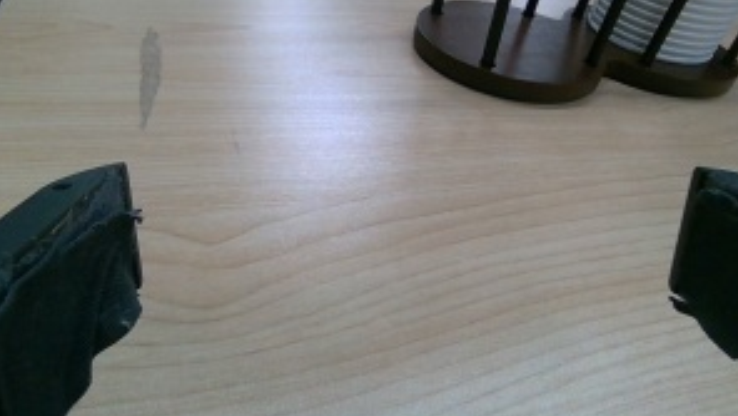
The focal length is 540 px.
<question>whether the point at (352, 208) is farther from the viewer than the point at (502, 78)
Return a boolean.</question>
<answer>False</answer>
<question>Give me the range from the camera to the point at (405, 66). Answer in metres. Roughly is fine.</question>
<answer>0.29 m</answer>
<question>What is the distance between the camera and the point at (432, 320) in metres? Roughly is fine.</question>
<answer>0.16 m</answer>
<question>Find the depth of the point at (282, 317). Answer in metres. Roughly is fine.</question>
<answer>0.16 m</answer>
